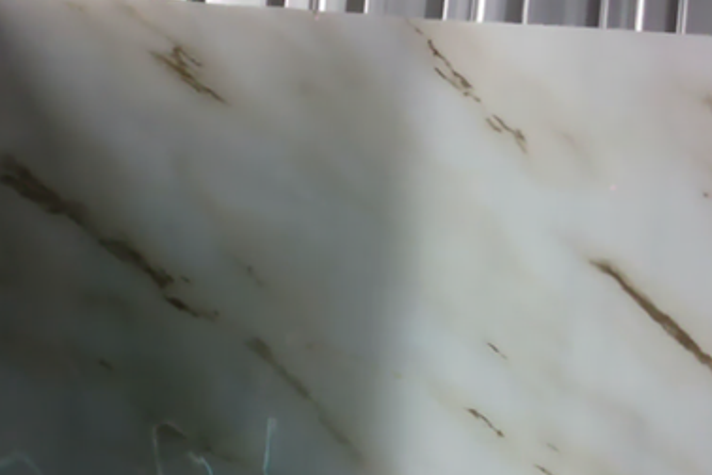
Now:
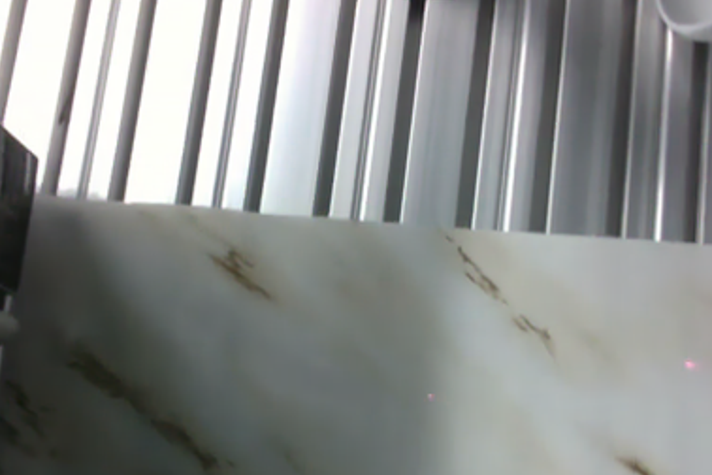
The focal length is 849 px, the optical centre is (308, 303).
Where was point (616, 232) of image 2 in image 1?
[596, 21]
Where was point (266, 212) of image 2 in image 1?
[213, 1]
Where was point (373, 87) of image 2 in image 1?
out of view
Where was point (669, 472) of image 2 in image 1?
[641, 273]
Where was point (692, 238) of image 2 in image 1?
[673, 26]
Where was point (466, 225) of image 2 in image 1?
[436, 15]
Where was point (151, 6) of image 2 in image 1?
out of view
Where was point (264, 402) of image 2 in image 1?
[220, 215]
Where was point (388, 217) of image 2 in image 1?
[351, 6]
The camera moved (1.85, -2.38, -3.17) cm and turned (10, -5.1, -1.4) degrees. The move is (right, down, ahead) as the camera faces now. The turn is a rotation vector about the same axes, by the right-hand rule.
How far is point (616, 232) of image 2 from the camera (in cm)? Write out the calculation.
Same point in image 1: (596, 21)
Lens distortion: small
With the camera's turn undone = (596, 21) rotated by (-10, 5.1, 1.4) degrees = (674, 179)
Shift in x = 674 - 616 = 58 px
Pixels from centre = 674 - 308 = 366 px
Depth = (focal length · move right - pixels from centre · move ahead) / shift = (849 · 1.85 - 366 · (-3.17)) / 58 = (1570.65 - (-1160.22)) / 58 = 2730.87 / 58 = 47.1 cm
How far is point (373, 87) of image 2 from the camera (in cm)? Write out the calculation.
Same point in image 1: out of view, so can't triangulate
Estimated depth ≈ 49.9 cm
